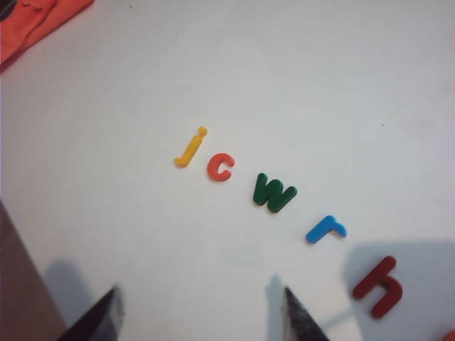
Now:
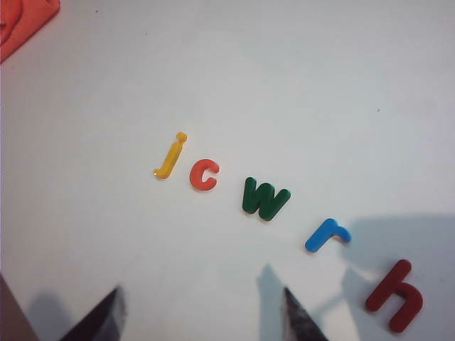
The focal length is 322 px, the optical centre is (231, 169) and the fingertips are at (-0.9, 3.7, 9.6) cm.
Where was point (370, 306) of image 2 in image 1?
[357, 294]
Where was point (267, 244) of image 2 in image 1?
[272, 234]
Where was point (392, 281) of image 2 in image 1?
[378, 274]
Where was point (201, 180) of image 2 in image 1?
[217, 172]
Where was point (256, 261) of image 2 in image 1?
[261, 248]
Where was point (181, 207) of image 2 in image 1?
[197, 194]
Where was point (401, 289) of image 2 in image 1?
[385, 281]
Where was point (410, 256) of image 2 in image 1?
[396, 253]
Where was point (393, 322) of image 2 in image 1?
[375, 310]
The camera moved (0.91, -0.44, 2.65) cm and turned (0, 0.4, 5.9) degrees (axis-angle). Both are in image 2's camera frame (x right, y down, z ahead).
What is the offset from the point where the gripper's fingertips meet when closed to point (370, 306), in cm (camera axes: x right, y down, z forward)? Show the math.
Same point in image 1: (357, 294)
Lens distortion: small
Without the rotation = (357, 294) rotated by (0, -0.4, -5.9) degrees = (367, 280)
Parallax in y = 280 - 306 = -26 px
Pixels from centre = 280 - 169 = 111 px
Depth = (focal length * move down - pixels from centre * move ahead) / parallax = (322 * (-0.44) - 111 * 2.65) / (-26) = (-141.68 - 294.15) / (-26) = -435.83 / (-26) = 16.8 cm
Right of the camera = (x - centre x) * depth / focal length = (370 - 231) * 16.8 / 322 = 7.3 cm
Down from the camera = (y - centre y) * depth / focal length = (306 - 169) * 16.8 / 322 = 7.1 cm
From the fingertips = (right, down, depth) - fingertips = (7.3, 7.1, 16.8) - (-0.9, 3.7, 9.6) = (8.2, 3.4, 7.2) cm
Between the fingers? no
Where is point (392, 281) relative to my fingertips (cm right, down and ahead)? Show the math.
Same point in image 1: (378, 274)
Lens distortion: small
Without the rotation = (378, 274) rotated by (0, -0.4, -5.9) degrees = (385, 258)
Parallax in y = 258 - 281 = -23 px
Pixels from centre = 258 - 169 = 89 px
Depth = (focal length * move down - pixels from centre * move ahead) / parallax = (322 * (-0.44) - 89 * 2.65) / (-23) = (-141.68 - 235.85) / (-23) = -377.53 / (-23) = 16.4 cm
Right of the camera = (x - centre x) * depth / focal length = (392 - 231) * 16.4 / 322 = 8.2 cm
Down from the camera = (y - centre y) * depth / focal length = (281 - 169) * 16.4 / 322 = 5.7 cm
From the fingertips = (right, down, depth) - fingertips = (8.2, 5.7, 16.4) - (-0.9, 3.7, 9.6) = (9.1, 2.0, 6.8) cm
Between the fingers? no
